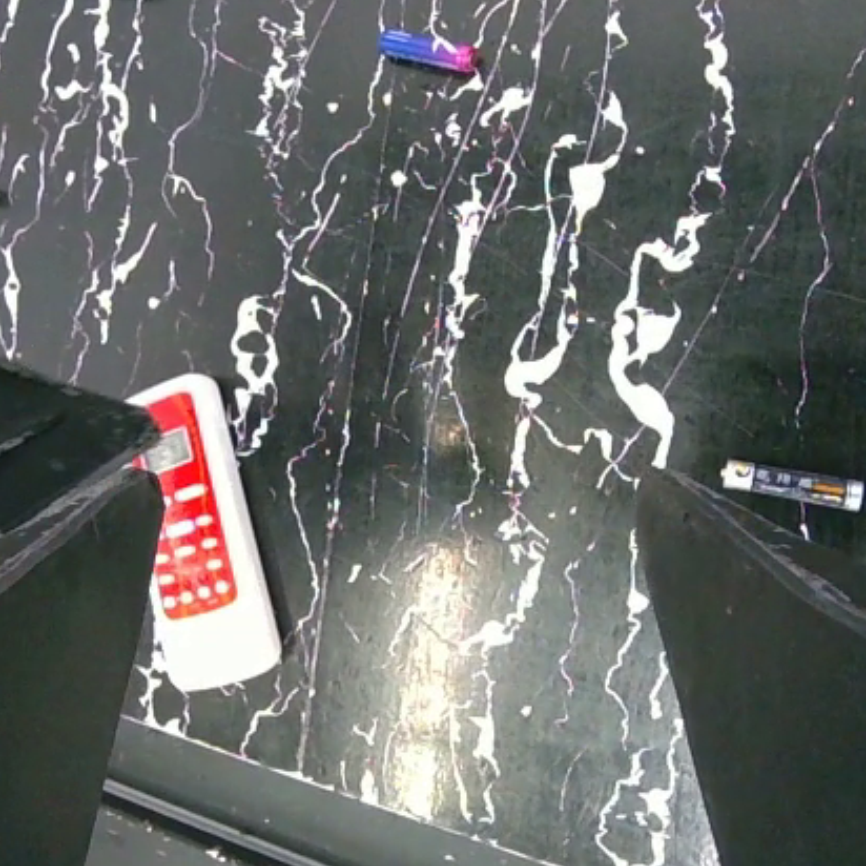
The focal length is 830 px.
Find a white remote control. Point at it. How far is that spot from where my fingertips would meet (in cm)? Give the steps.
Where the fingertips would meet: at (399, 494), depth ≈ 14.9 cm
White remote control: at (217, 631), depth ≈ 34.8 cm
Ahead = object depth - fingertip depth = 34.8 - 14.9 = 19.9 cm
Right of the fingertips ≈ -8.0 cm
Down from the fingertips ≈ 8.4 cm
Total distance = √(ahead² + right² + down²) = √(19.9² + (-8.0)² + 8.4²) = 23.0 cm
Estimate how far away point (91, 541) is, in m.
0.12
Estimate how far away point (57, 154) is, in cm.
43.0
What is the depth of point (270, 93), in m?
0.38
